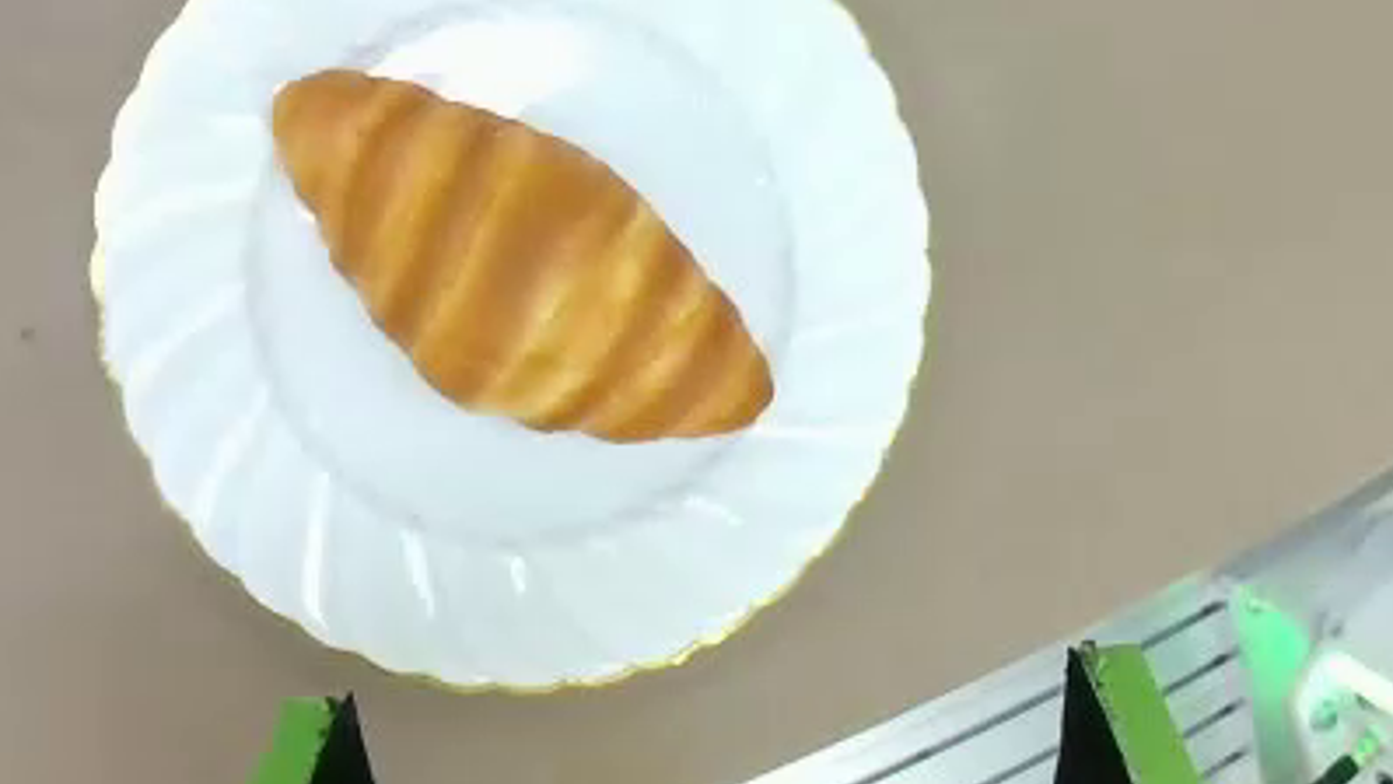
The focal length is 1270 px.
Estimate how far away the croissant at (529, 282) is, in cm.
33.7
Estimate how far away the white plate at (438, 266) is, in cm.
35.4
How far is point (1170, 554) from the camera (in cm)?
40.0
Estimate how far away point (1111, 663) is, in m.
0.125
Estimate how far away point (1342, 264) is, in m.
0.410
